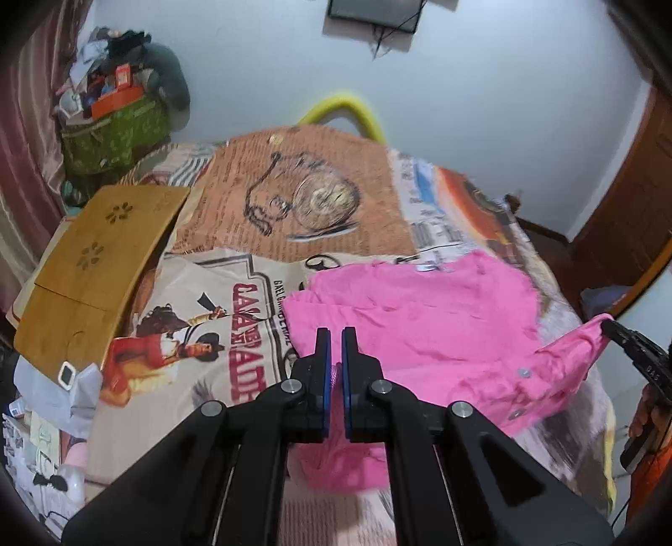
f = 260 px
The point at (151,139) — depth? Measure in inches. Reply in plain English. Estimated at 37.1 inches.
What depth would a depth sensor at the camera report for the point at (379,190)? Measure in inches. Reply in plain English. I'd estimate 20.1 inches.
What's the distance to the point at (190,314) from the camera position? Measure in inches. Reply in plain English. That's 12.0 inches.
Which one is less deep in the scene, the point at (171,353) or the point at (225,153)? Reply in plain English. The point at (171,353) is nearer the lens.
